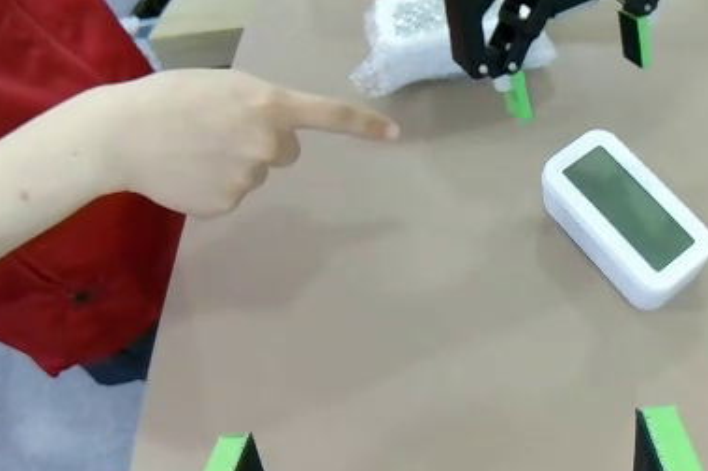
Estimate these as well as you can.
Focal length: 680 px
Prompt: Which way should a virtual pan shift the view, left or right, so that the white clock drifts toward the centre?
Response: Right.

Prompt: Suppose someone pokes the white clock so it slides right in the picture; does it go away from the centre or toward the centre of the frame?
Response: Away from the centre.

